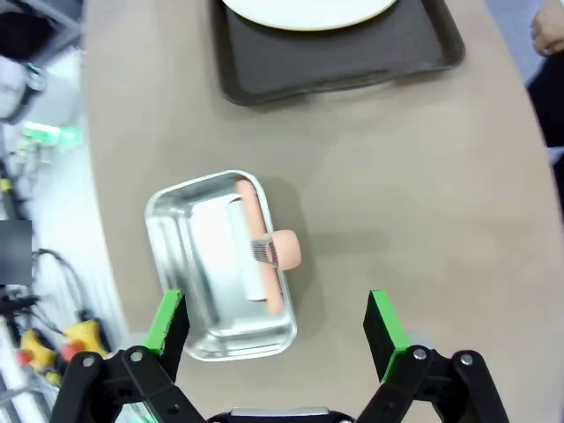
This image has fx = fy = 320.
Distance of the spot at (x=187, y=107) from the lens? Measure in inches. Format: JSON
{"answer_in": 14.4}
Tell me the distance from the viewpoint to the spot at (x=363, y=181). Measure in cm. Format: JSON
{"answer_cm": 33.6}
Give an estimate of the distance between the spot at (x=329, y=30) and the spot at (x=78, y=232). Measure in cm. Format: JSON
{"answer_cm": 58.4}
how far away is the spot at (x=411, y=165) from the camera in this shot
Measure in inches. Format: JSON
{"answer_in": 12.9}
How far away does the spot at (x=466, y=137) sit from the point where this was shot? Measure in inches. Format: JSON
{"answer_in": 12.5}
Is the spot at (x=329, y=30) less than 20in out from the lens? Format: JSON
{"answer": true}
